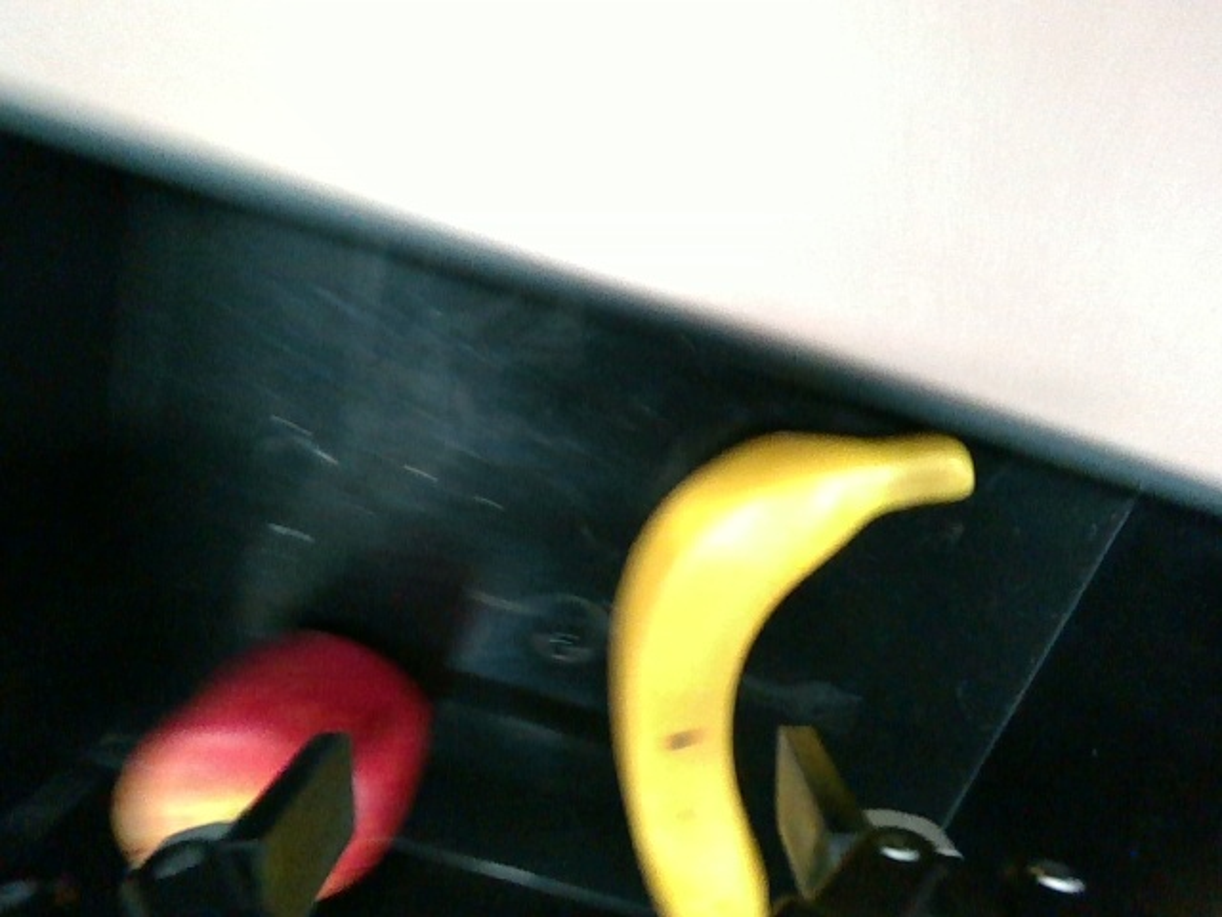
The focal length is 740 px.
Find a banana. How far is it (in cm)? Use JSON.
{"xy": [745, 530], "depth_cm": 19.5}
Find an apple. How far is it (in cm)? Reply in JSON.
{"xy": [226, 744], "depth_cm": 18.8}
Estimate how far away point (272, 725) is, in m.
0.19
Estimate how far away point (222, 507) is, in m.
0.24
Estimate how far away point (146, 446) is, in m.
0.23
